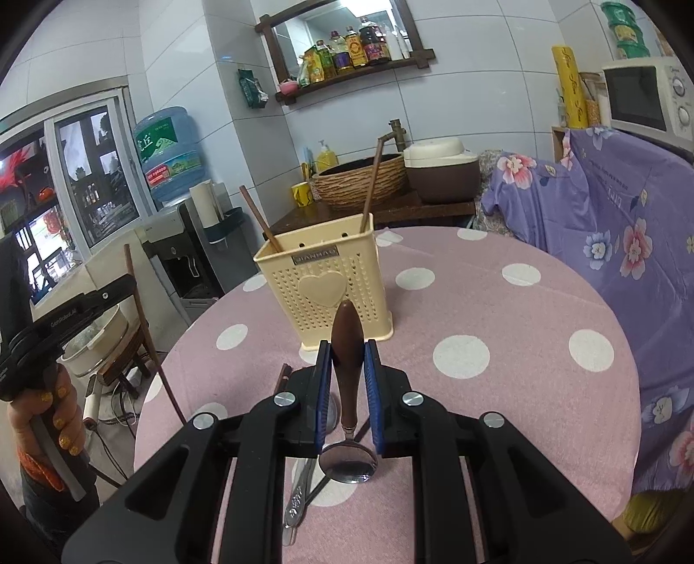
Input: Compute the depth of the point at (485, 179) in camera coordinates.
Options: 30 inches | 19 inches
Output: 30 inches
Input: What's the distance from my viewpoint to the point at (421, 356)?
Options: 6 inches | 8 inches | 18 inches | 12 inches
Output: 12 inches
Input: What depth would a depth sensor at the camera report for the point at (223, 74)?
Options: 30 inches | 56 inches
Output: 30 inches
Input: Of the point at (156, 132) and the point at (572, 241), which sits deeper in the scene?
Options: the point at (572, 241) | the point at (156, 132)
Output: the point at (156, 132)
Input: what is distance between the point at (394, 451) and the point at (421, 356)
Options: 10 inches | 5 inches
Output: 10 inches
